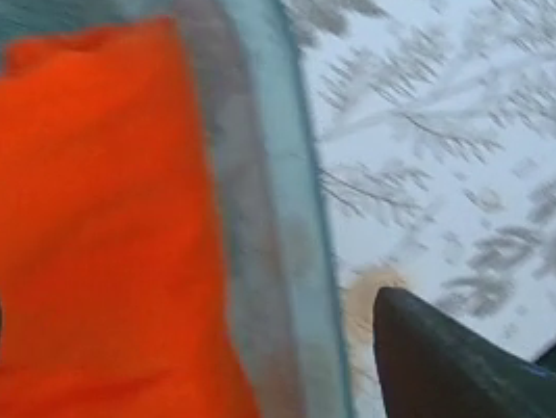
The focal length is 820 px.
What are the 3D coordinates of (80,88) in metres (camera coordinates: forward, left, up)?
(0.214, 0.053, 0.032)

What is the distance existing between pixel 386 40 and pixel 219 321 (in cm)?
11.5

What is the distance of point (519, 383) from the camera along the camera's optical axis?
101mm

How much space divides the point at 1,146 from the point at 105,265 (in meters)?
0.044

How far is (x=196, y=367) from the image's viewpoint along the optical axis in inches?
9.38

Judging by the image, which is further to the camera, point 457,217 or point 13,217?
point 457,217

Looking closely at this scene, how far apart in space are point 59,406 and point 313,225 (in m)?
0.112

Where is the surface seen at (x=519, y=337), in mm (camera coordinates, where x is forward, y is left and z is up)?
(324, -92, -49)

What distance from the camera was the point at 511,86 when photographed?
0.300 metres

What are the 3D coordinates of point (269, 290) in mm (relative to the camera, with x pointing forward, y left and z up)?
(302, 4, -30)

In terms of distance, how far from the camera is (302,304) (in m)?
0.305

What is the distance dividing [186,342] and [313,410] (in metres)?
0.097

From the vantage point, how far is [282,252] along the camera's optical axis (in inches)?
11.78

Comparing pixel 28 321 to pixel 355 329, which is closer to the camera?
pixel 28 321

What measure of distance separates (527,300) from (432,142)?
0.074 meters

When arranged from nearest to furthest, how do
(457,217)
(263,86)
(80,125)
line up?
(80,125)
(263,86)
(457,217)

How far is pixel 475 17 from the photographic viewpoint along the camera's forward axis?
292mm

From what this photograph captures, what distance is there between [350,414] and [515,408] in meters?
0.234

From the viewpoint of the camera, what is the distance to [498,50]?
296 millimetres

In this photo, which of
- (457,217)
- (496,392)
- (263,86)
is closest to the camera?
(496,392)

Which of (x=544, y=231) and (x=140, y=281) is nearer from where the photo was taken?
(x=140, y=281)

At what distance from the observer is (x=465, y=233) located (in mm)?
310

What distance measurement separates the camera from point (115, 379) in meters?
0.234
